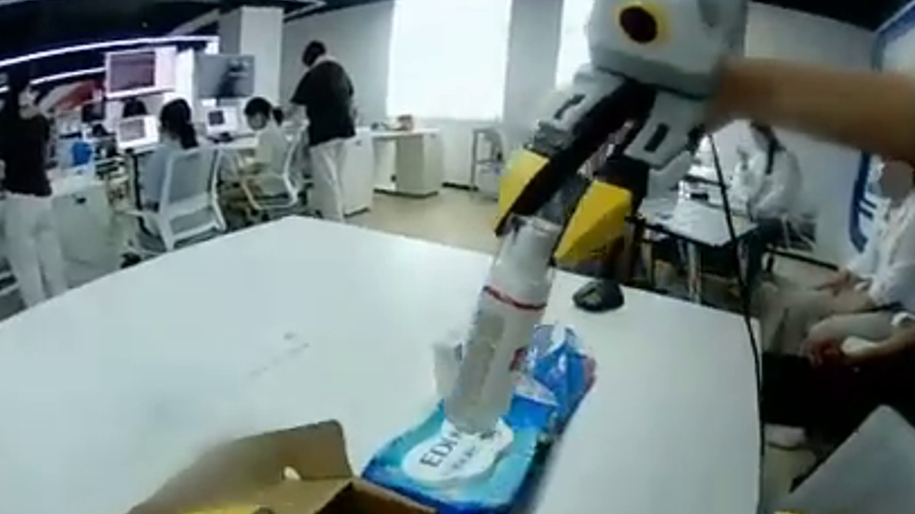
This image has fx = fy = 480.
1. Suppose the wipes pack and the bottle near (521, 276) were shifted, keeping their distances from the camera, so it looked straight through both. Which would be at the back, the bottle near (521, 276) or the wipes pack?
the wipes pack
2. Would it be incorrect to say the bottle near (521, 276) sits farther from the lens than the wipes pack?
yes
